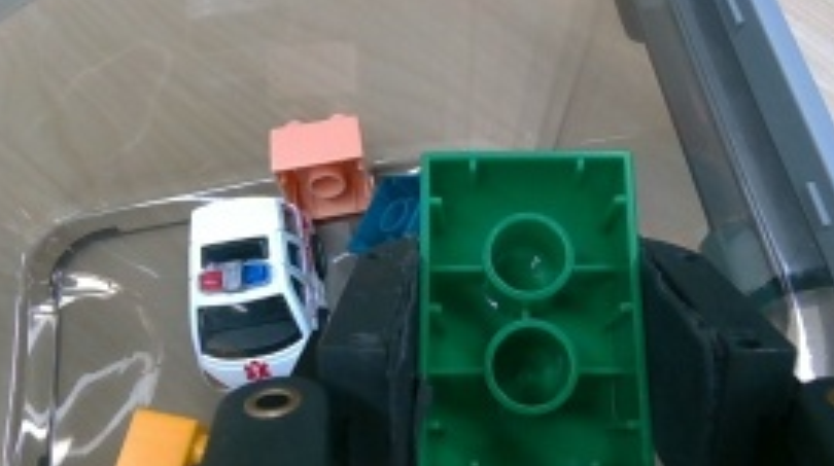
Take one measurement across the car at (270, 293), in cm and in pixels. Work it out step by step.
True span ≈ 4.2 cm
Opposite edges: (189, 293), (322, 293)
Apparent span = 322 − 189 = 133 px
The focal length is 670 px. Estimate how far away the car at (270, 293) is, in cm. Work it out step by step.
Distance = focal length × true span / apparent span = 670 × 4.2 / 133 = 21.2 cm
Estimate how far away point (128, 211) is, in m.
0.258
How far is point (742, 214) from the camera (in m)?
0.123
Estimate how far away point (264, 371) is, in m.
0.213
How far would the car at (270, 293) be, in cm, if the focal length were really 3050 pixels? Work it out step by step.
Distance = focal length × true span / apparent span = 3050 × 4.2 / 133 = 96.3 cm
